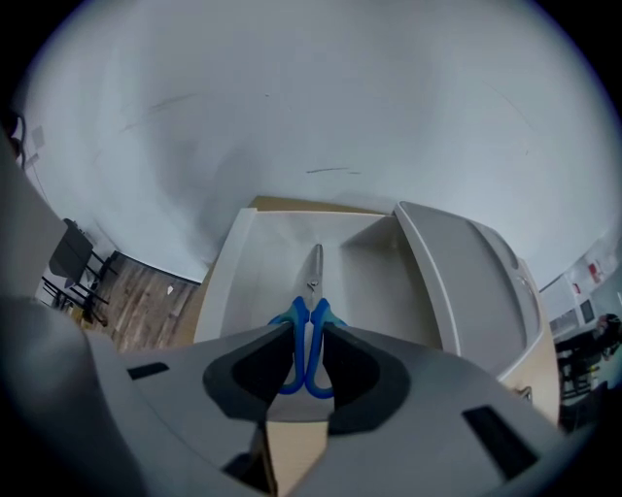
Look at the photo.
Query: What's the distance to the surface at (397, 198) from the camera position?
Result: roughly 9.4 in
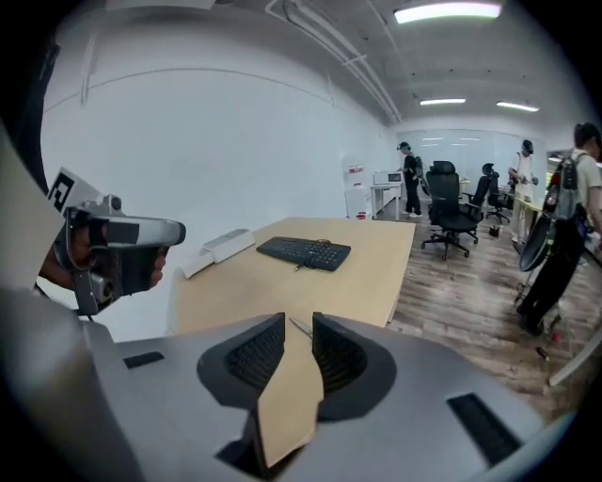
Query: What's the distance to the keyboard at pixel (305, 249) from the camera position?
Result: roughly 21.6 in
